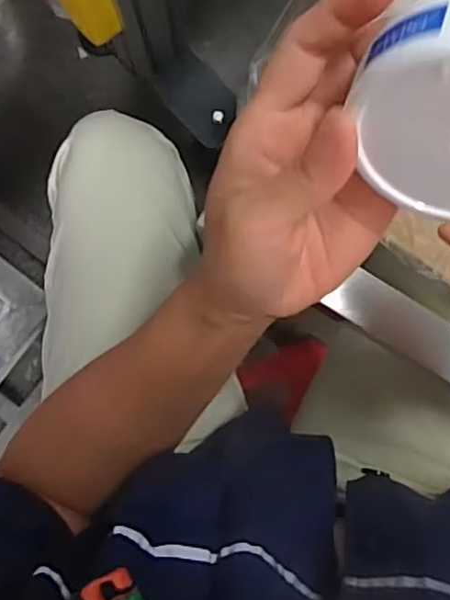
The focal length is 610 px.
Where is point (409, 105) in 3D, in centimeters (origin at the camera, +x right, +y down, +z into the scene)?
(5.7, -6.1, 18.1)

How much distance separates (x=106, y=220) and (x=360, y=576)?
13.39 inches

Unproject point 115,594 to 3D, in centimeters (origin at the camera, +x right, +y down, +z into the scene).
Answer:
(-4.0, 10.8, 24.0)

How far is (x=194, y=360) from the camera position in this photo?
11.41 inches

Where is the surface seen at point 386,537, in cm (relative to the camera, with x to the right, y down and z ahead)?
(7.5, 10.8, 29.5)

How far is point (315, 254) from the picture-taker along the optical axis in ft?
0.82

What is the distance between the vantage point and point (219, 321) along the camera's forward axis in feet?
0.89

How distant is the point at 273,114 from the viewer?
216mm

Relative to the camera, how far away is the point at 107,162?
0.49 m

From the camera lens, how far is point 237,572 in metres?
0.26

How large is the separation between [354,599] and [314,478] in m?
0.10

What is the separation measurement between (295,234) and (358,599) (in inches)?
5.86

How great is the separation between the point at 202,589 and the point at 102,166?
340 millimetres

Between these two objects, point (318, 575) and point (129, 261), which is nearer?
point (318, 575)

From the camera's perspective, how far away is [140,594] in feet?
0.80

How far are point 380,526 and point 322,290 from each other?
0.13 metres

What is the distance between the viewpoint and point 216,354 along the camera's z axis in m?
0.29

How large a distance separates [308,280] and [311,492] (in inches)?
5.49

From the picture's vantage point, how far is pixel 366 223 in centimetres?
24.3
